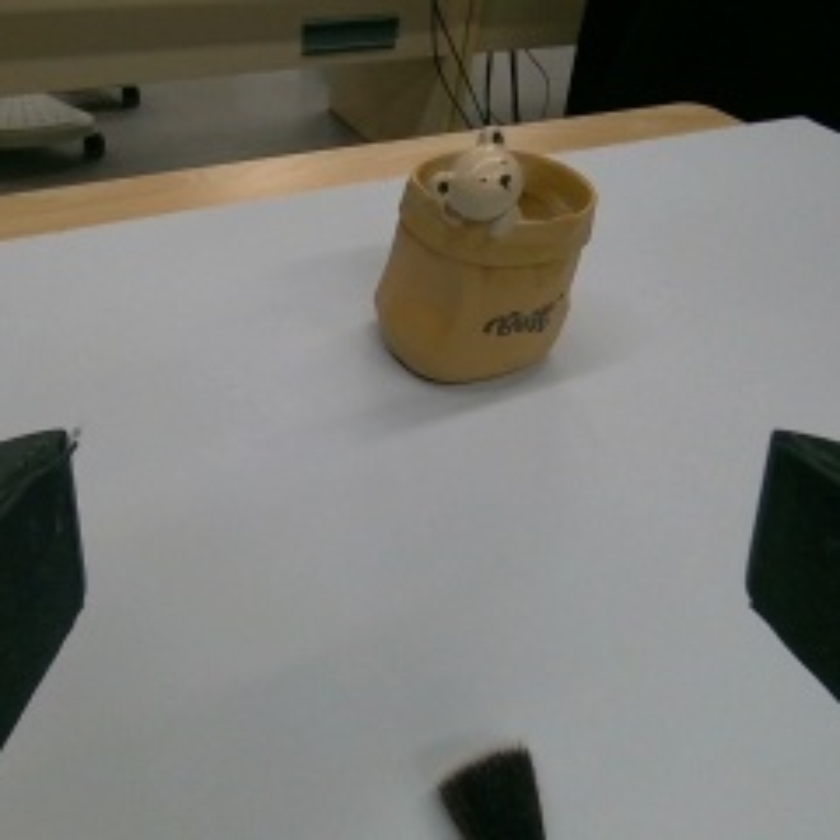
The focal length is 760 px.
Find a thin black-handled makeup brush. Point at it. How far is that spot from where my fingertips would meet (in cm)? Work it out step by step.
Where the fingertips would meet: at (401, 470), depth ≈ 11.4 cm
Thin black-handled makeup brush: at (488, 792), depth ≈ 19.8 cm
Ahead = object depth - fingertip depth = 19.8 - 11.4 = 8.4 cm
Right of the fingertips ≈ 3.0 cm
Down from the fingertips ≈ 9.0 cm
Distance = √(ahead² + right² + down²) = √(8.4² + 3.0² + 9.0²) = 12.7 cm
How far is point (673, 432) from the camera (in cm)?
31.9
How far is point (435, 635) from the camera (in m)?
0.239
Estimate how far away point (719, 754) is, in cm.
21.5
